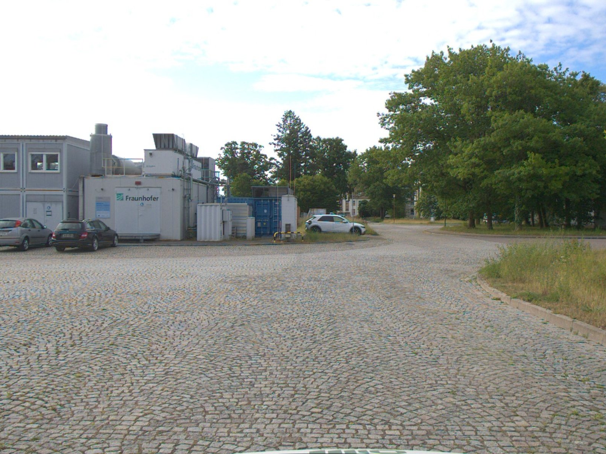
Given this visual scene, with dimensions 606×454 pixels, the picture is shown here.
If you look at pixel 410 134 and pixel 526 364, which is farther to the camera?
pixel 410 134

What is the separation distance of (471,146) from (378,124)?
17092mm

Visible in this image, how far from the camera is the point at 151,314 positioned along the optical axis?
9.74 m

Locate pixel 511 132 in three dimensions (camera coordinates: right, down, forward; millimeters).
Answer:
(15713, -6763, 45493)

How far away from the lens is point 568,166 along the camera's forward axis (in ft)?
150

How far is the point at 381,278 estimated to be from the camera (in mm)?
16300

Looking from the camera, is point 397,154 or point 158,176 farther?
point 397,154

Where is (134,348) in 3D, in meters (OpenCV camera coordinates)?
(-1.99, 1.37, 7.33)

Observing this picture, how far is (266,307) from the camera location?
10.7m

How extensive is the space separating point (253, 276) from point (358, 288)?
3183 mm

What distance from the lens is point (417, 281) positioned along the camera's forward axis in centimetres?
1597

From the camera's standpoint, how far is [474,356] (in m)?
6.89

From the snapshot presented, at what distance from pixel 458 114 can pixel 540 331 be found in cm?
4724

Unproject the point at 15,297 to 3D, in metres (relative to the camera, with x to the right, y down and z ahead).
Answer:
(-5.23, 1.23, 11.34)

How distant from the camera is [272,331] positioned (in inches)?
338

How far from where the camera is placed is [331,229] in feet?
150

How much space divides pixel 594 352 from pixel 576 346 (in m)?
0.40

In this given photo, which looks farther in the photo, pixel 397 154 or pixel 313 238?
pixel 397 154

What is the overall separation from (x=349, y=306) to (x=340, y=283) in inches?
151

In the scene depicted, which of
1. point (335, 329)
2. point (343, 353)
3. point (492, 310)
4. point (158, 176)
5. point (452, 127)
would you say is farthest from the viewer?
point (452, 127)

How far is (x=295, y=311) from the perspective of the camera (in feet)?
33.6

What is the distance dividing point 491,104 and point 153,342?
4594 cm

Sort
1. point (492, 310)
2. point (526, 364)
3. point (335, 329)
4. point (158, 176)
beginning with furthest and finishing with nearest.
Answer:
point (158, 176)
point (492, 310)
point (335, 329)
point (526, 364)
